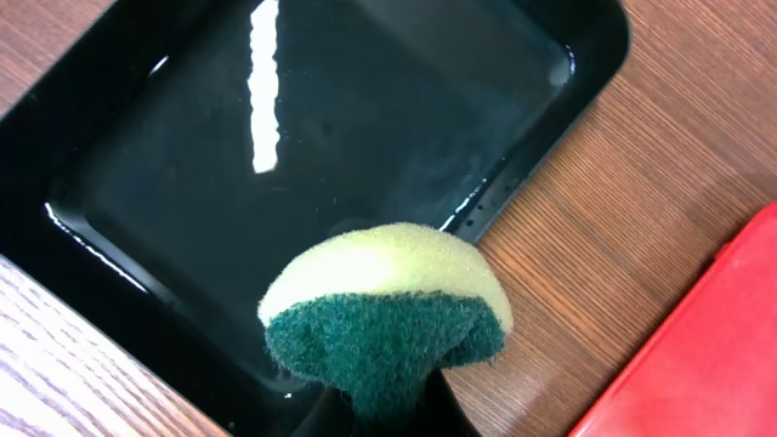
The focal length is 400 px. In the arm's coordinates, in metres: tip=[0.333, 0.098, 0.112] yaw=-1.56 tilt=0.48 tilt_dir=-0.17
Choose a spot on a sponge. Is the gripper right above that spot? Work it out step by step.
Sponge: at (384, 304)
Where the gripper would land: (366, 284)
Error right in the picture ≈ -0.004 m
Error up in the picture ≈ 0.020 m (as if seen from straight overhead; perspective puts the point's pixel below the landing spot)
Picture right, in the arm's axes = (cos(yaw), sin(yaw)) = (cos(-1.56), sin(-1.56)) = (0.011, -1.000)
Picture up, in the arm's axes = (-sin(yaw), cos(yaw)) = (1.000, 0.011)
Move = error right × picture right + error up × picture up = -0.004 × (0.011, -1.000) + 0.020 × (1.000, 0.011) = (0.020, 0.004) m
New position = tip + move = (0.333, 0.098) + (0.020, 0.004) = (0.353, 0.102) m
Distance to move = √(0.020² + 0.004²) = 0.02040 m
Lined up (within 0.02 m)? 0.02040 ≥ 0.02, so no
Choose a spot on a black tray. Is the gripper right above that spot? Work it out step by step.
Black tray: at (366, 109)
Where the gripper would land: (366, 284)
Error right in the picture ≈ -0.002 m
Error up in the picture ≈ 0.095 m
Picture right, in the arm's axes = (cos(yaw), sin(yaw)) = (cos(-1.56), sin(-1.56)) = (0.011, -1.000)
Picture up, in the arm's axes = (-sin(yaw), cos(yaw)) = (1.000, 0.011)
Move = error right × picture right + error up × picture up = -0.002 × (0.011, -1.000) + 0.095 × (1.000, 0.011) = (0.095, 0.003) m
New position = tip + move = (0.333, 0.098) + (0.095, 0.003) = (0.428, 0.101) m
Distance to move = √(0.095² + 0.003²) = 0.095 m
Lined up (within 0.02 m)? 0.095 ≥ 0.02, so no
